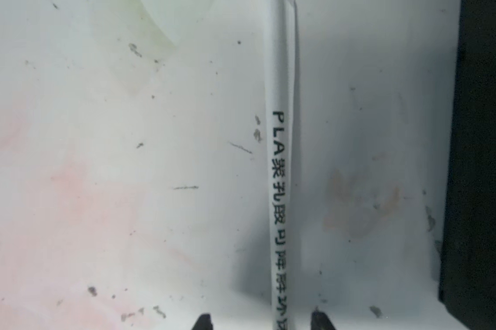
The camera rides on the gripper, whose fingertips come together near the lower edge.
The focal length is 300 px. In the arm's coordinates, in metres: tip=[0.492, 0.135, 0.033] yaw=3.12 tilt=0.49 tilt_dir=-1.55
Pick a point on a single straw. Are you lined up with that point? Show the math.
Single straw: at (283, 158)
Where the gripper would land: (257, 300)
Offset right in the image ~ 0.010 m
Offset up in the image ~ 0.051 m
Image right, in the arm's axes = (cos(yaw), sin(yaw)) = (cos(3.12), sin(3.12)) = (-1.000, 0.022)
Image up, in the arm's axes = (-sin(yaw), cos(yaw)) = (-0.022, -1.000)
Move = offset right * image right + offset up * image up = 0.010 * (-1.000, 0.022) + 0.051 * (-0.022, -1.000) = (-0.011, -0.051) m
New position = tip + move = (0.492, 0.135) + (-0.011, -0.051) = (0.481, 0.084) m
Length of the move = sqrt((-0.011)**2 + (-0.051)**2) = 0.052 m
Lined up (within 0.02 m)? 0.052 >= 0.02, so no
